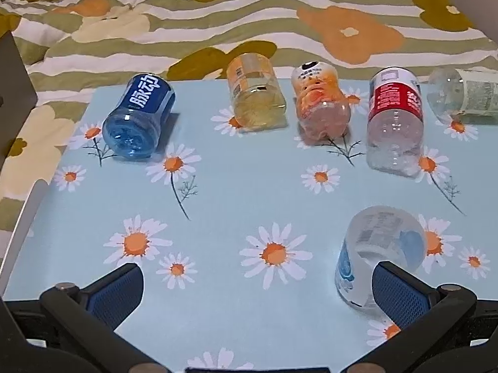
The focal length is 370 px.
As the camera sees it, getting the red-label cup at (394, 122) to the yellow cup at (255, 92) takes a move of 14.4 cm to the left, 3.5 cm up and 3.0 cm forward.
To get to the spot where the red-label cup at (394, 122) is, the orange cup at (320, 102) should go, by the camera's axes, 7.7 cm to the right, 2.2 cm down and 1.7 cm back.
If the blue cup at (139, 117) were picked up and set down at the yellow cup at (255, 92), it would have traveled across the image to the right.
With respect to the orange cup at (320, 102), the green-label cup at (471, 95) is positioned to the right in the frame.
